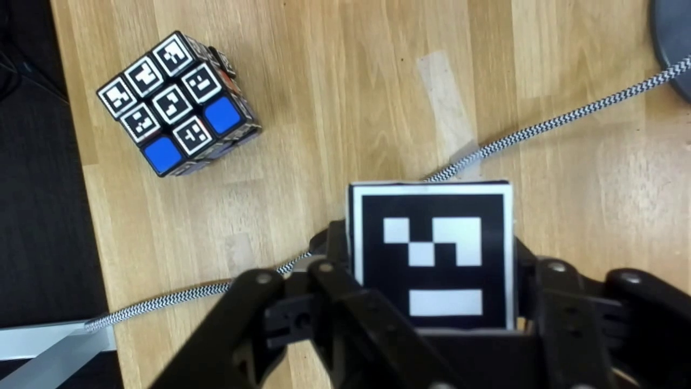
Query: Which object has the greater depth, pixel (234, 30) or the black-and-white cube at (431, 234)?
Result: pixel (234, 30)
Query: For the log: distance between the black-and-white cube at (431, 234) and pixel (307, 45)? Give it in centimeters.
Result: approximately 16.3 cm
Query: Find the real distance, not the image one, between pixel (234, 30) and pixel (638, 214). Give it in centimeters.
Result: approximately 28.4 cm
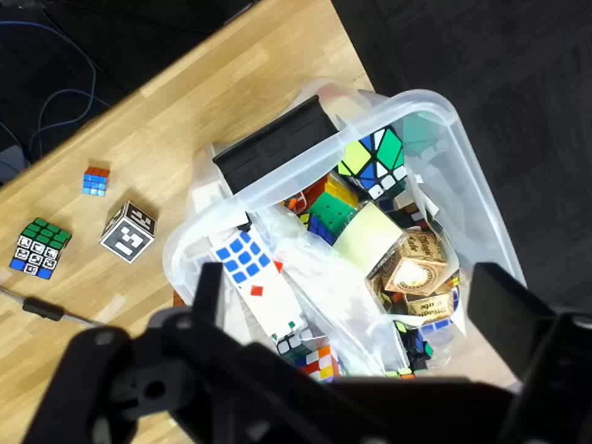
Query: Which object has the greater depth, the cube at (129, 231) or pixel (42, 57)?
Result: pixel (42, 57)
Query: For the log: distance between pixel (456, 276) and the cube at (129, 231)? Give it in centimeters.
Result: approximately 43.8 cm
Query: Find the real distance, not the image one, between pixel (15, 270) and pixel (88, 341). Give it in centimeters.
Result: approximately 67.9 cm
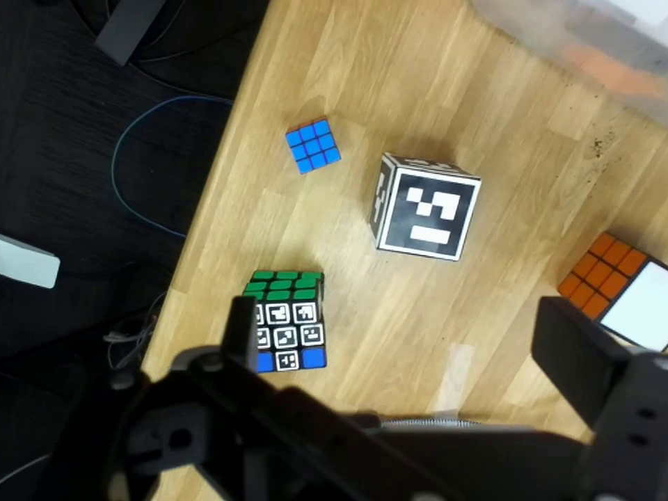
Query: Which object has the greater depth, pixel (481, 60) or pixel (108, 113)?
Result: pixel (108, 113)
Query: For the log: distance between pixel (108, 113) and the orange-sided cube at (602, 275)? Give it in centimeters.
Result: approximately 100.1 cm
Query: Find the real distance, not the image one, between pixel (5, 133) and the patterned puzzle cube at (284, 335). Give it in centimeters.
Result: approximately 102.9 cm
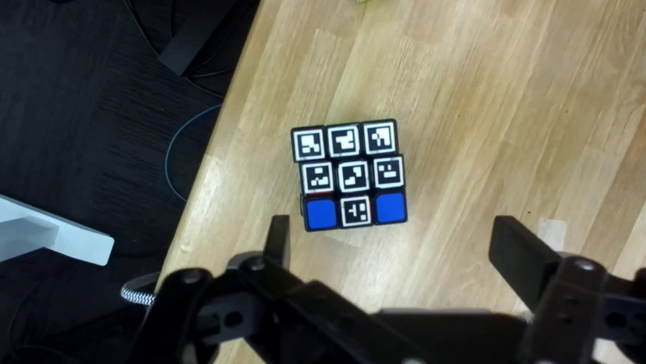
Query: Which object has the greater depth, the patterned puzzle cube at (352, 175) or pixel (624, 264)?
Result: pixel (624, 264)
Query: For the log: distance between pixel (411, 77) and the patterned puzzle cube at (352, 175)? Give it in centimeters.
Result: approximately 9.2 cm
Query: Find the real distance, not the image one, between pixel (624, 264) and pixel (180, 104). Give it in centimeters.
Result: approximately 95.3 cm
